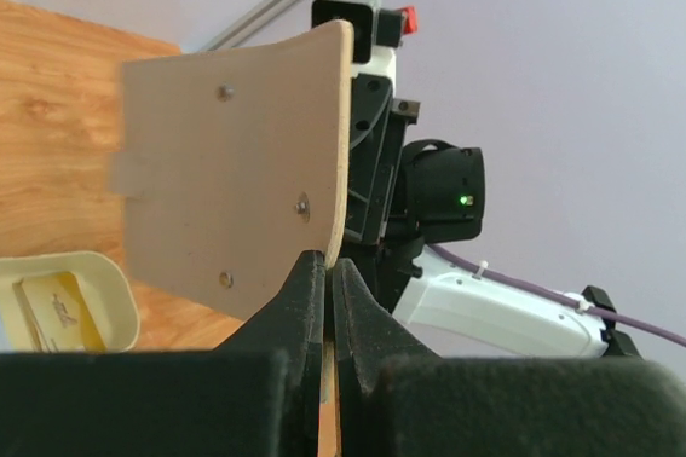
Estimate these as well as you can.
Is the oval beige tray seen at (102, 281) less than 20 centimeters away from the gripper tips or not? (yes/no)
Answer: no
